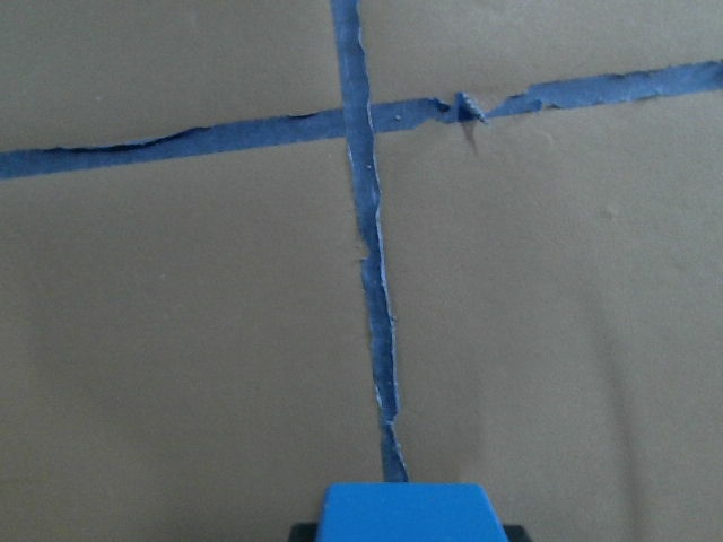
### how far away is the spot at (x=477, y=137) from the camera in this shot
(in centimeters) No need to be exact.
18 centimeters

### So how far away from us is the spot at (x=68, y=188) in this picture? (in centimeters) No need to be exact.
19 centimeters

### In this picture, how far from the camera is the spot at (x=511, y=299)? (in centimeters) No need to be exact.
18 centimeters

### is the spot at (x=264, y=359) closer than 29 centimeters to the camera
yes

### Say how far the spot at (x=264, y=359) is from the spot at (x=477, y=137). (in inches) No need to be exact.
4 inches

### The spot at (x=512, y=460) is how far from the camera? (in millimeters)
179 millimeters

